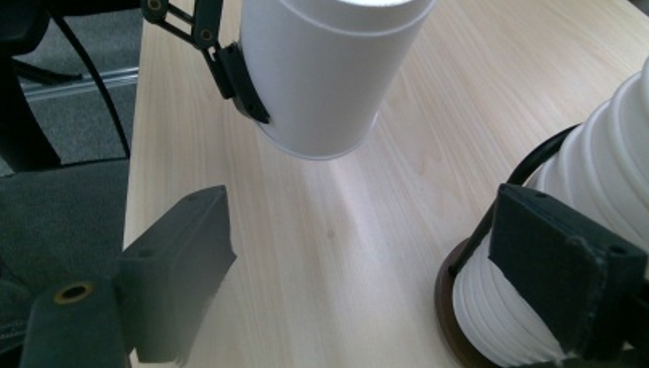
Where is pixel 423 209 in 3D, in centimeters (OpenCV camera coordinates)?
(7.8, 2.0, 27.4)

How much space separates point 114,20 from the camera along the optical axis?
1.46 meters

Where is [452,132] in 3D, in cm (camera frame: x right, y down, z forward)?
(11.7, -4.7, 31.8)

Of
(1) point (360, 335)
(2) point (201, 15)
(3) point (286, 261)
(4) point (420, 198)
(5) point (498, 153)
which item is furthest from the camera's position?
(5) point (498, 153)

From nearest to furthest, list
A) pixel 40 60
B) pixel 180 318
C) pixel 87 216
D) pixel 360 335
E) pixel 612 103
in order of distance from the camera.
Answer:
pixel 180 318
pixel 612 103
pixel 360 335
pixel 87 216
pixel 40 60

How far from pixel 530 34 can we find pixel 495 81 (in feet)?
0.33

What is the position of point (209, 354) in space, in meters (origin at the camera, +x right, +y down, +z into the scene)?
(-0.072, 0.106, 0.219)

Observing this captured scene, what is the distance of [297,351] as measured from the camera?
0.720ft

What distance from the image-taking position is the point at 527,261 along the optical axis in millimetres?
82

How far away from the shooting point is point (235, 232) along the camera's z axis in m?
0.26

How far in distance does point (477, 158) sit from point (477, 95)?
80 mm

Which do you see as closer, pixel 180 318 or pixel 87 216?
pixel 180 318

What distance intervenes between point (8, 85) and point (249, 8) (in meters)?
0.48

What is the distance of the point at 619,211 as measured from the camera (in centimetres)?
10.4

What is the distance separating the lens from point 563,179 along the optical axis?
0.12 metres

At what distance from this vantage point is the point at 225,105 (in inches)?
13.29

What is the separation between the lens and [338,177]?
0.29 metres

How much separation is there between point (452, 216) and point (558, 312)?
0.20 m

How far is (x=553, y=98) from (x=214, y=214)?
37.2 cm

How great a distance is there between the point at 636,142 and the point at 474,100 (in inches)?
10.14

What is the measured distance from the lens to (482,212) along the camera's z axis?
273 mm

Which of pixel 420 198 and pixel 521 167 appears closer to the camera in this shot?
pixel 521 167

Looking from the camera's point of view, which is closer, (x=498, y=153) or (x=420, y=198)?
(x=420, y=198)
